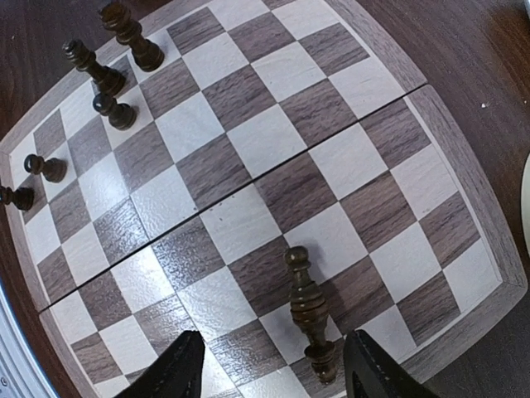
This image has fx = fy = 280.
* **up/down move to align with the board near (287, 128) (tool frame) (cm; count up as positive):** +6
* **fingertip plane to the board (cm):** 8
